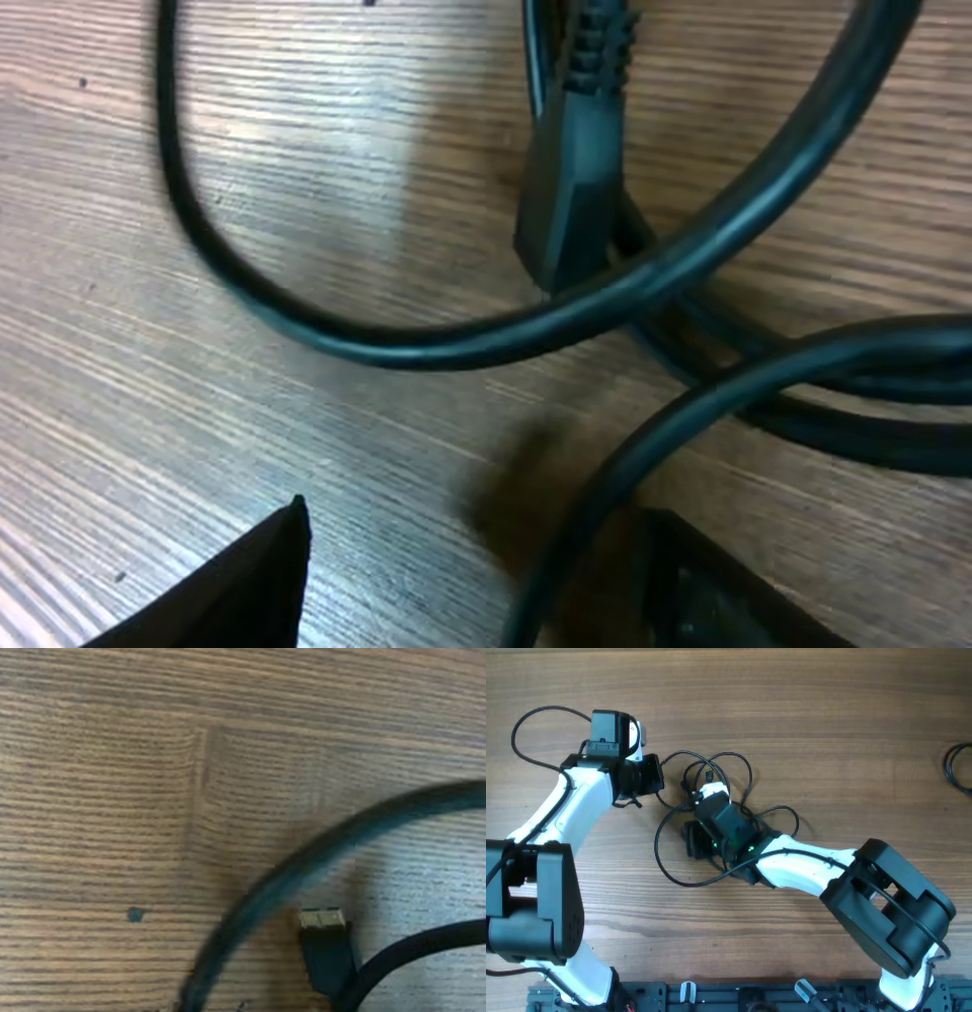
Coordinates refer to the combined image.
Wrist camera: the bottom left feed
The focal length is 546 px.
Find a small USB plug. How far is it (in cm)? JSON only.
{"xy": [324, 944], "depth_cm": 15.7}
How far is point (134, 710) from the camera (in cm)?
14.3
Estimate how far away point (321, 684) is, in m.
0.158
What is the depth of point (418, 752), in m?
0.169
